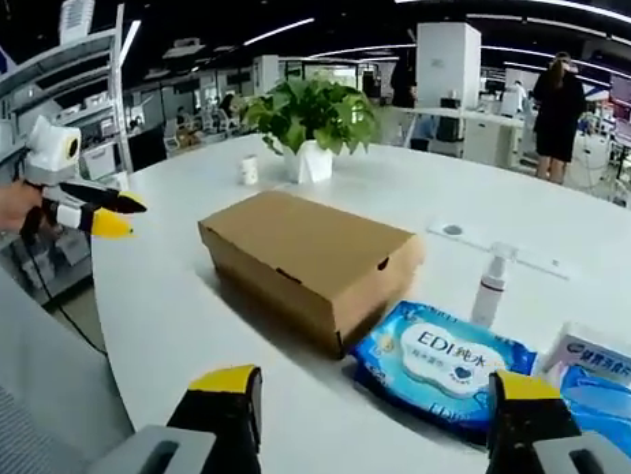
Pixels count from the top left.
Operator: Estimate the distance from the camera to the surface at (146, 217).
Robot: ~74.6 cm
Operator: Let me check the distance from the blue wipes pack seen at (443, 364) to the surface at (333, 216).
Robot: ~24.1 cm
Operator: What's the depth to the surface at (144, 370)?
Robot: ~29.7 cm
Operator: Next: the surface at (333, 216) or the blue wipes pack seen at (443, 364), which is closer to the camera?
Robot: The blue wipes pack seen at (443, 364)
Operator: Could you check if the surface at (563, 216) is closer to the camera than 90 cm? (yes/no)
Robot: Yes
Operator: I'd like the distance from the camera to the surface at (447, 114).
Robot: ~293.4 cm
